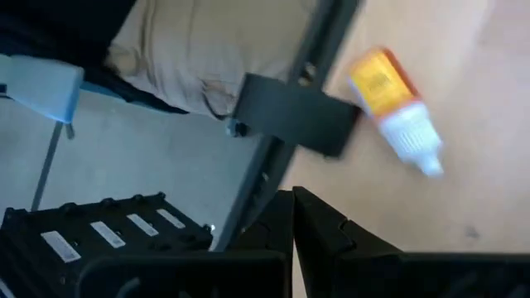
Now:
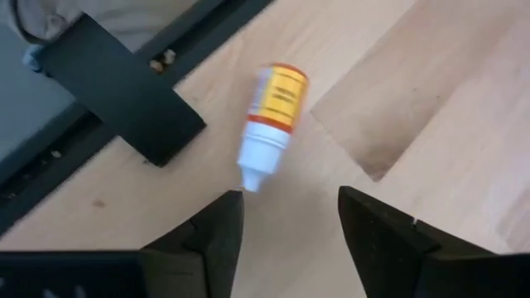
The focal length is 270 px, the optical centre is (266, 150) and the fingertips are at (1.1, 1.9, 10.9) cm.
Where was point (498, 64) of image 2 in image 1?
out of view
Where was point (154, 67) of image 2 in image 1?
[303, 84]
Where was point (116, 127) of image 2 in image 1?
[294, 140]
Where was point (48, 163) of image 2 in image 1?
[263, 187]
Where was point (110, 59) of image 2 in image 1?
[274, 96]
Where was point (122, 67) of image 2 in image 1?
[282, 97]
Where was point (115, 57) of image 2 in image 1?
[276, 93]
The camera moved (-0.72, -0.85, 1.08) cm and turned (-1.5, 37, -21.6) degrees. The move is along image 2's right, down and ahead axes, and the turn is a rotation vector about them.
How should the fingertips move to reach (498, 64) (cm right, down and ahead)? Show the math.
Match in image 1: out of view, so can't triangulate
Depth ~ 14.7 cm
Right of the camera ~ 12.8 cm
Down from the camera ~ -4.8 cm
From the fingertips = (right, down, depth) - fingertips = (12.8, -4.8, 14.7) - (1.1, 1.9, 10.9) = (11.7, -6.7, 3.8) cm
Between the fingers? no
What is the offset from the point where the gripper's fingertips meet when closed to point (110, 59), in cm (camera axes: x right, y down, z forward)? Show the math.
Match in image 1: (274, 96)
Lens distortion: small, but there's too little parallax to triangulate reliably
Depth ~ 9.8 cm
Right of the camera = (x - centre x) * depth / focal length = (110 - 266) * 9.8 / 270 = -5.7 cm
Down from the camera = (y - centre y) * depth / focal length = (59 - 150) * 9.8 / 270 = -3.3 cm
From the fingertips = (right, down, depth) - fingertips = (-5.7, -3.3, 9.8) - (1.1, 1.9, 10.9) = (-6.8, -5.2, -1.1) cm
Between the fingers? no
